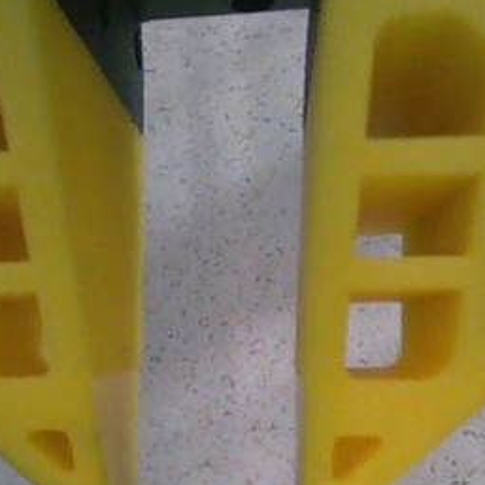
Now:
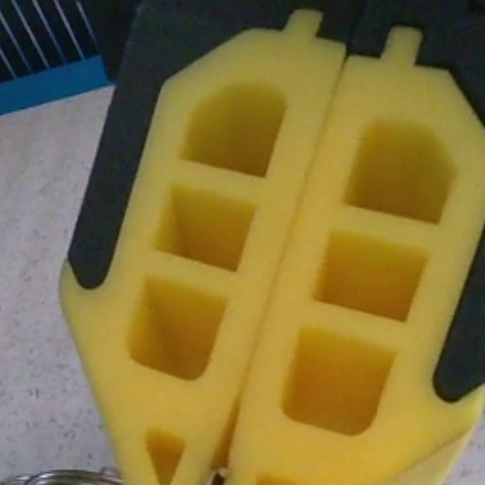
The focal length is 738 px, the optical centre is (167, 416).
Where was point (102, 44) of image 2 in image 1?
moved
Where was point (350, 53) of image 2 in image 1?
moved
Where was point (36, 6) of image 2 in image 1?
out of view
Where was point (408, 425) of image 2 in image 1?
moved
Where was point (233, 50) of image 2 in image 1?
moved
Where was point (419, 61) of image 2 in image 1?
moved
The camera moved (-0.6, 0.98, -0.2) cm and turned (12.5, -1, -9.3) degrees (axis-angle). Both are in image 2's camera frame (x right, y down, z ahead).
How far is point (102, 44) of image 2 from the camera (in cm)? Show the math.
In image 1: it moved, so can't triangulate
Depth by eye ≈ 12.4 cm
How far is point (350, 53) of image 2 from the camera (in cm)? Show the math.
In image 1: it moved, so can't triangulate
Depth by eye ≈ 8.0 cm
